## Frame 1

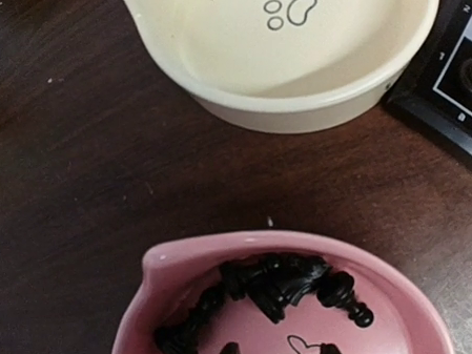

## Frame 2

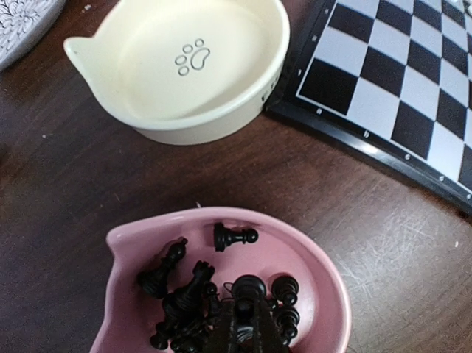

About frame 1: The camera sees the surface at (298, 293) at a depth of 0.127m.
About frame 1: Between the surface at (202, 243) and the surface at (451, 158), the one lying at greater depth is the surface at (451, 158).
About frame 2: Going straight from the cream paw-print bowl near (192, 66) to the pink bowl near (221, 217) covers 0.102m.
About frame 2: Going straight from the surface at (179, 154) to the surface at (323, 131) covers 0.090m.
